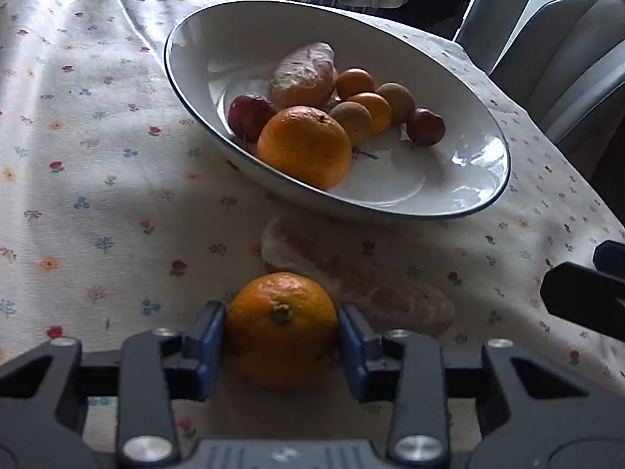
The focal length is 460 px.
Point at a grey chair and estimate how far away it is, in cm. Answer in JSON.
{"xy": [582, 68], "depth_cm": 88.8}
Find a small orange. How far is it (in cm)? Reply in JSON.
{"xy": [282, 328], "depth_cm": 13.0}
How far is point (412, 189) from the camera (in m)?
0.25
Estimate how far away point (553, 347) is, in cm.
19.4
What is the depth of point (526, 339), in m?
0.20
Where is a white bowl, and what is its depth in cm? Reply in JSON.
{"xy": [464, 187], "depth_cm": 23.9}
